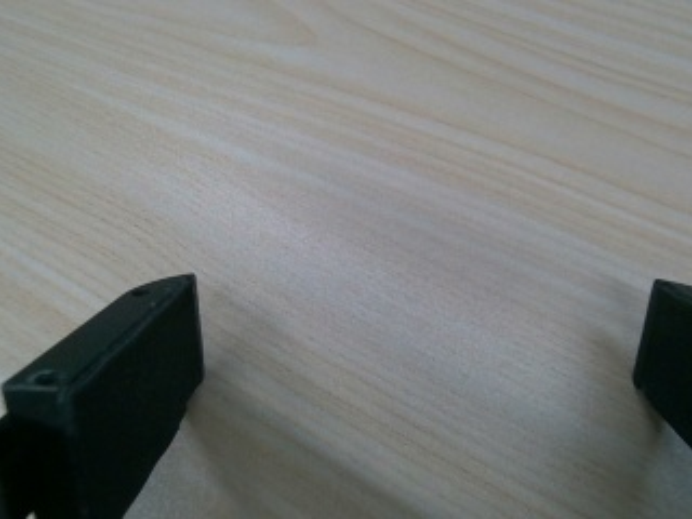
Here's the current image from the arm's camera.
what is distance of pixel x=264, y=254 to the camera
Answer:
about 4 inches
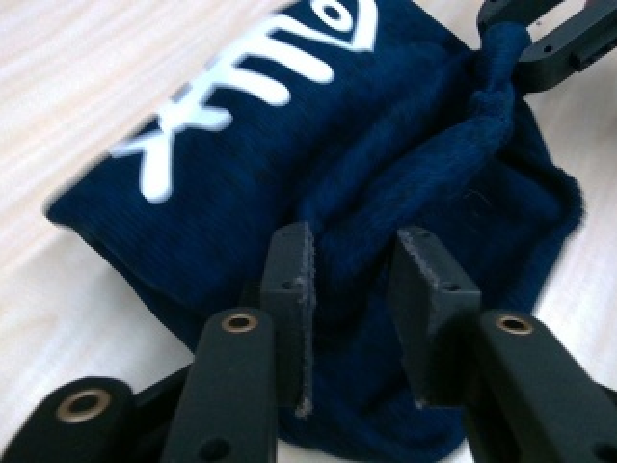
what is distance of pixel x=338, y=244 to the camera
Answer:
about 4 inches
